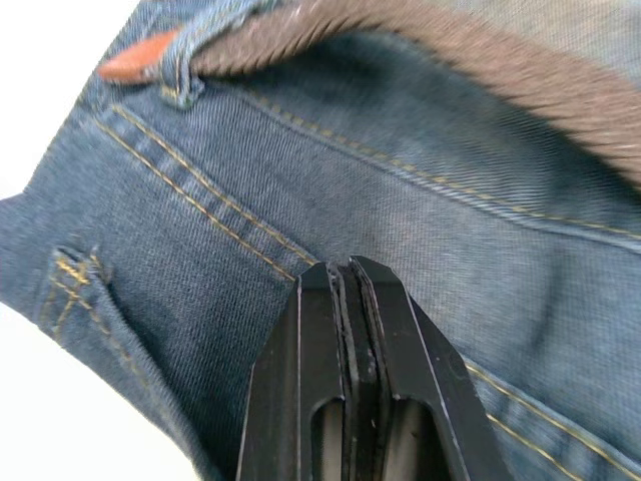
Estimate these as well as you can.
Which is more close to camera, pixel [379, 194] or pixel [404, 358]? pixel [404, 358]
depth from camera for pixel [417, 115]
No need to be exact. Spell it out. eleven centimetres
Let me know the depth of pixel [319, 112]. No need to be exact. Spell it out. twelve centimetres
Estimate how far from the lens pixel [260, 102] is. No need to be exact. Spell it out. twelve centimetres
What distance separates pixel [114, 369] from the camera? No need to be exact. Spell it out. nine centimetres
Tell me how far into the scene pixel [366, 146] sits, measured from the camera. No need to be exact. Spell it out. eleven centimetres
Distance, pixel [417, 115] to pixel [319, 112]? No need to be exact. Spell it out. three centimetres
